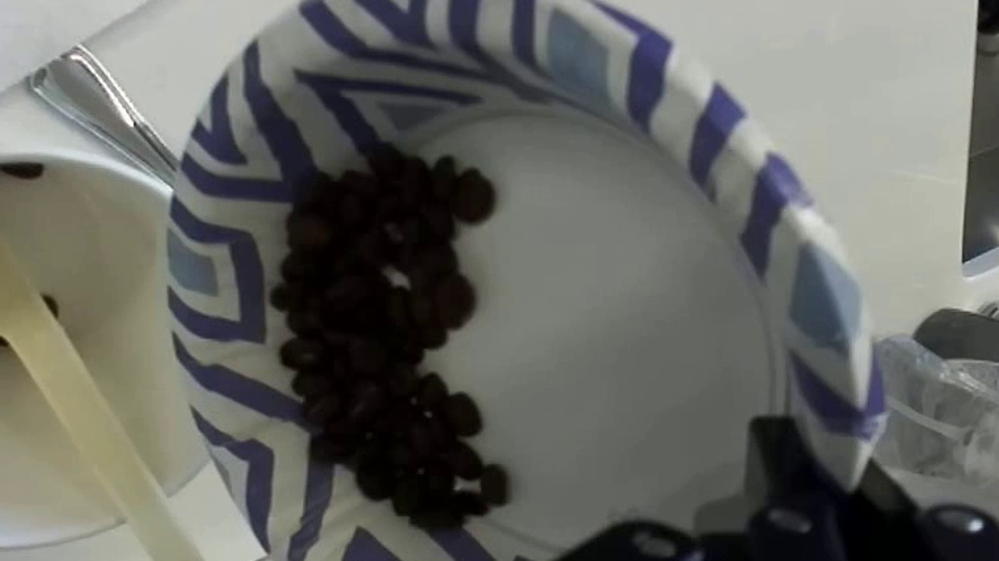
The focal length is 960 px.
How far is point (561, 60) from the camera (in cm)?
13.9
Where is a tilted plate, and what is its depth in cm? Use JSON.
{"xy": [605, 300], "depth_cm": 18.9}
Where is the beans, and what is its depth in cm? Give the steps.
Location: (367, 336)
Endpoints: (379, 151), (397, 514)
Size in the image = √((397 − 379)² + (514 − 151)²) = 363 px
Real size ≈ 7.7 cm
Depth = focal length × real size ÷ size in the image = 960 × 7.7 ÷ 363 = 20.4 cm
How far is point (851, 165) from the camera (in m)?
0.498
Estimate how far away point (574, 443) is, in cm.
20.3
